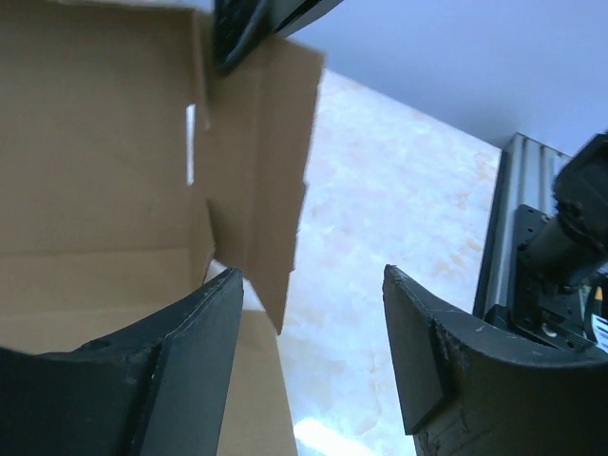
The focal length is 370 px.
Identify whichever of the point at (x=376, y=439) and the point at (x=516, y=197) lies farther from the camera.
The point at (x=516, y=197) is the more distant one.
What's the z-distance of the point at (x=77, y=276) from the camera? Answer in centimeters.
It's about 27.2 cm away.
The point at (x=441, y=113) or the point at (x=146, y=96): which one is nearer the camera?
I'd say the point at (x=146, y=96).
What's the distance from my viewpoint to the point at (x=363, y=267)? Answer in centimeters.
The point at (x=363, y=267) sits about 34.6 cm away.
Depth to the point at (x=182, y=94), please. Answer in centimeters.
Roughly 24.2 cm.
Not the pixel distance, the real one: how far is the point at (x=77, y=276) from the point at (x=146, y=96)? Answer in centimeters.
roughly 14.3 cm
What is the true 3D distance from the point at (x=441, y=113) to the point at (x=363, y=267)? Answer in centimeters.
Around 41.9 cm.
